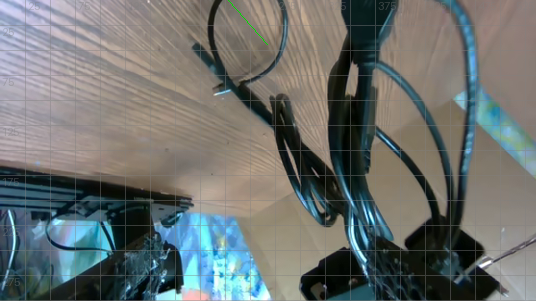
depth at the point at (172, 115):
0.35 m
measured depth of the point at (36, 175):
0.33 m
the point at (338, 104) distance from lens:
0.10 m
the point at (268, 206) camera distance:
0.94 m
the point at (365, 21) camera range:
0.09 m
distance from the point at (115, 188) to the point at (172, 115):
0.17 m
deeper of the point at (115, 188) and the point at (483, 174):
the point at (483, 174)
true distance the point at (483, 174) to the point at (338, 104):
0.88 m
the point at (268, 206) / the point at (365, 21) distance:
0.88 m
